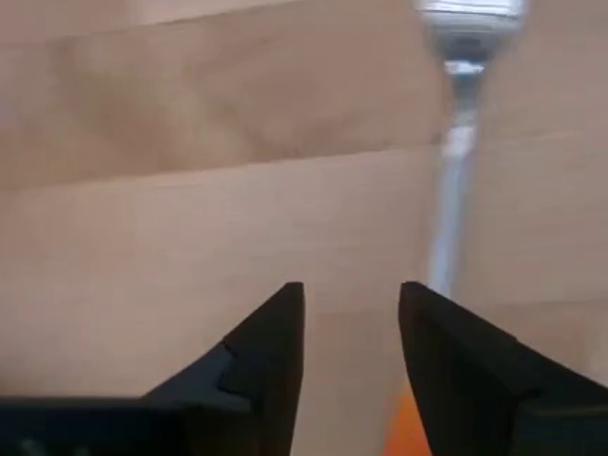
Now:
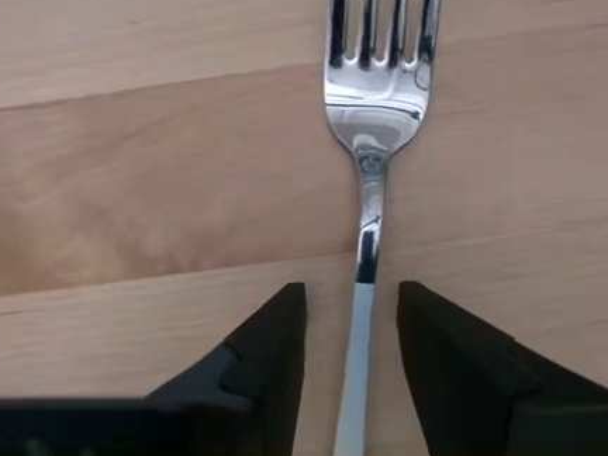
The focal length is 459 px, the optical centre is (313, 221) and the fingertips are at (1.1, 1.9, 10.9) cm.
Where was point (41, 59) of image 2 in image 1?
out of view
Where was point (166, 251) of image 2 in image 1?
[278, 141]
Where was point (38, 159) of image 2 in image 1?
[183, 63]
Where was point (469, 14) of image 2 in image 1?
out of view
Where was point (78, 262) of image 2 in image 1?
[207, 147]
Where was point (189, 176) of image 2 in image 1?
[301, 79]
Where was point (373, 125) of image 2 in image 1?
[468, 32]
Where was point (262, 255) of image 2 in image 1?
[358, 146]
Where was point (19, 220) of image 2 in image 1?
[162, 112]
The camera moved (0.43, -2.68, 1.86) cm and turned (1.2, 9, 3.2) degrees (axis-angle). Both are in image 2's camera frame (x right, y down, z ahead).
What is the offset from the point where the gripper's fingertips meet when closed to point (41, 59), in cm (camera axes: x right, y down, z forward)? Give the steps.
Match in image 1: out of view, so can't triangulate
Depth by eye ≈ 11.3 cm
Right of the camera = (x - centre x) * depth / focal length = (41 - 313) * 11.3 / 459 = -6.7 cm
Down from the camera = (y - centre y) * depth / focal length = (59 - 221) * 11.3 / 459 = -4.0 cm
From the fingertips = (right, down, depth) - fingertips = (-6.7, -4.0, 11.3) - (1.1, 1.9, 10.9) = (-7.8, -5.9, 0.4) cm
If I closed now, would that point be between the fingertips? no
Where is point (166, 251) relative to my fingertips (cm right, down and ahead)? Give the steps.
Match in image 1: (278, 141)
Lens distortion: small
Corrected for the turn = (278, 141) rotated by (-1.2, -9, -3.2) degrees = (200, 153)
Parallax in y = 153 - 251 = -98 px
Pixels from centre = 153 - 221 = -68 px
Depth = (focal length * move down - pixels from centre * move ahead) / parallax = (459 * (-2.68) - (-68) * 1.86) / (-98) = (-1230.12 - (-126.48)) / (-98) = -1103.64 / (-98) = 11.3 cm
Right of the camera = (x - centre x) * depth / focal length = (166 - 313) * 11.3 / 459 = -3.6 cm
Down from the camera = (y - centre y) * depth / focal length = (251 - 221) * 11.3 / 459 = 0.7 cm
From the fingertips = (right, down, depth) - fingertips = (-3.6, 0.7, 11.3) - (1.1, 1.9, 10.9) = (-4.7, -1.2, 0.4) cm
If I closed now, would that point be between the fingertips? maybe
